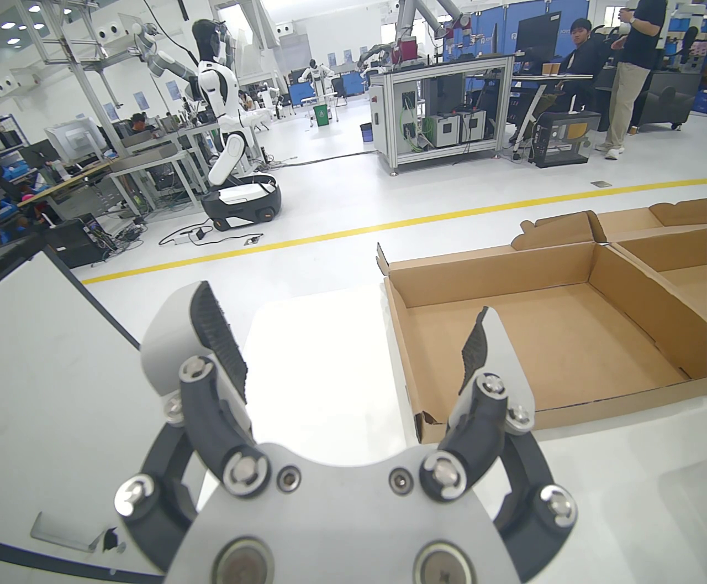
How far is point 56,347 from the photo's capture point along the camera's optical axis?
1.132ft

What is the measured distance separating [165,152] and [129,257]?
1.31m

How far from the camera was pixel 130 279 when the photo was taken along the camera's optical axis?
220.3 centimetres

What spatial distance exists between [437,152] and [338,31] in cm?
485.0

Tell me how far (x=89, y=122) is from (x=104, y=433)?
4.45 meters

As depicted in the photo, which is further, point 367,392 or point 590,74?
point 590,74

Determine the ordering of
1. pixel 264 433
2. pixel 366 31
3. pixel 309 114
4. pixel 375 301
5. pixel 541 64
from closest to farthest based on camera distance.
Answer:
pixel 264 433
pixel 375 301
pixel 541 64
pixel 366 31
pixel 309 114

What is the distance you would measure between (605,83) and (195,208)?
4620 mm

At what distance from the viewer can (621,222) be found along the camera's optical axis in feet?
1.81

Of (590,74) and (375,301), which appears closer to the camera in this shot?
(375,301)

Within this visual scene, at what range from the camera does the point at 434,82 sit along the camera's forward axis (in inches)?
108.46

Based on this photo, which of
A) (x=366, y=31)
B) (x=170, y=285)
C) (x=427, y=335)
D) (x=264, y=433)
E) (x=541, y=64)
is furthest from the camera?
(x=366, y=31)

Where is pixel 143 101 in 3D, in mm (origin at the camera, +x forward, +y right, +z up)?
(4895, -3994, 3854)

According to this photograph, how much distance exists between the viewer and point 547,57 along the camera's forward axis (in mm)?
2240

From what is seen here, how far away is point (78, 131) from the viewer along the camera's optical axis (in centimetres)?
277.5

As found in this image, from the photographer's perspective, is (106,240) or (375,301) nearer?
(375,301)

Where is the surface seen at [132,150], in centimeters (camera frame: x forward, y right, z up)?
(307.8, -261.7, 178.3)

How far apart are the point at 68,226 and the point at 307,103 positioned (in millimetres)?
7294

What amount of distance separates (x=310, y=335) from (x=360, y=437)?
17.4 cm

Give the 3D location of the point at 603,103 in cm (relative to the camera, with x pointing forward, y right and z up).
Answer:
(246.3, 270.7, 201.4)

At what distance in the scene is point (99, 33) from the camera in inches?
107.89

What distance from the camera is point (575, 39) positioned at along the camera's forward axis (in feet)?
7.27

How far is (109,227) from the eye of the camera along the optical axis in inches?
131.72
